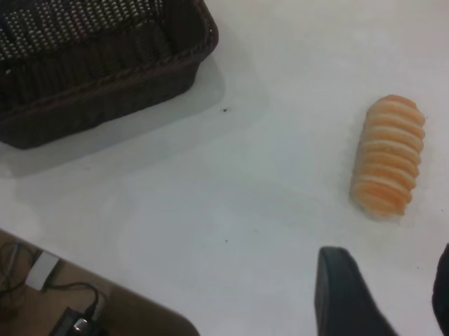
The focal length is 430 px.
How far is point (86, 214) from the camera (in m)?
0.471
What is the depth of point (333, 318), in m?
0.088
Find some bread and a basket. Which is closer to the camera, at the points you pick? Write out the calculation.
Bread: pixel (390, 146), depth ≈ 44.2 cm
Basket: pixel (85, 63), depth ≈ 54.4 cm
Depths: 44.2 < 54.4
Closer: bread
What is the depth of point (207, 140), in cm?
50.9
